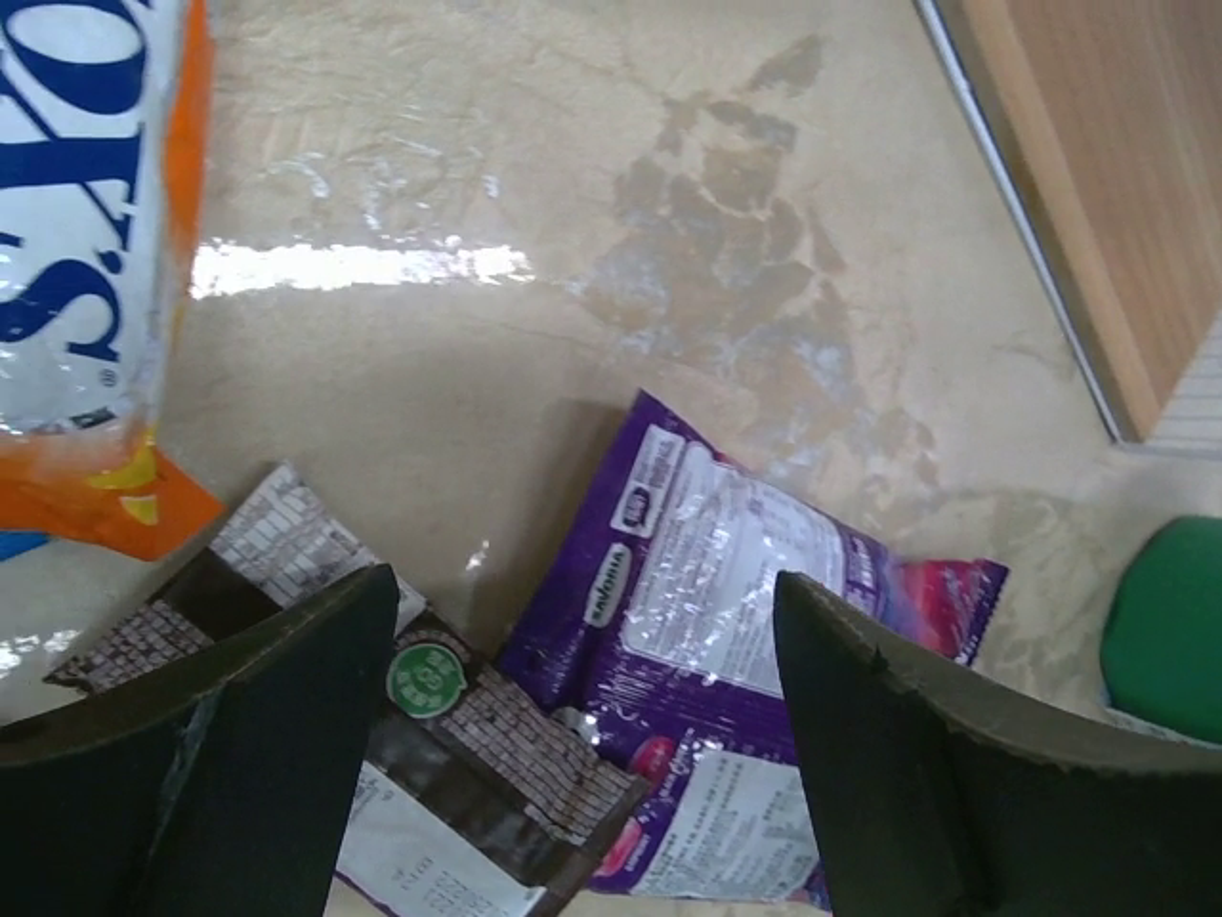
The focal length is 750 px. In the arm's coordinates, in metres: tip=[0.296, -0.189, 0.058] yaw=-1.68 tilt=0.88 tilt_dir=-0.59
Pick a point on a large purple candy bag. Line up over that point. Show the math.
Large purple candy bag: pixel (642, 639)
Spot straight below the gripper: (495, 545)
Error right in the image ≈ 0.031 m
Error up in the image ≈ -0.023 m
Image right, in the arm's axes = (cos(yaw), sin(yaw)) = (cos(-1.68), sin(-1.68)) = (-0.109, -0.994)
Image up, in the arm's axes = (-sin(yaw), cos(yaw)) = (0.994, -0.109)
Move = error right * image right + error up * image up = 0.031 * (-0.109, -0.994) + (-0.023) * (0.994, -0.109) = (-0.026, -0.028) m
New position = tip + move = (0.296, -0.189) + (-0.026, -0.028) = (0.270, -0.217) m
Length of the move = sqrt((-0.026)^2 + (-0.028)^2) = 0.038 m
Lined up already (within 0.02 m)? 0.038 >= 0.02, so no
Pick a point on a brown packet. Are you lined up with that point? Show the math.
Brown packet: pixel (489, 812)
Spot straight below the gripper: (495, 545)
Error right in the image ≈ -0.013 m
Error up in the image ≈ -0.055 m
Image right, in the arm's axes = (cos(yaw), sin(yaw)) = (cos(-1.68), sin(-1.68)) = (-0.109, -0.994)
Image up, in the arm's axes = (-sin(yaw), cos(yaw)) = (0.994, -0.109)
Move = error right * image right + error up * image up = -0.013 * (-0.109, -0.994) + (-0.055) * (0.994, -0.109) = (-0.053, 0.019) m
New position = tip + move = (0.296, -0.189) + (-0.053, 0.019) = (0.243, -0.170) m
Length of the move = sqrt((-0.053)^2 + 0.019^2) = 0.056 m
Lined up (within 0.02 m)? 0.056 >= 0.02, so no
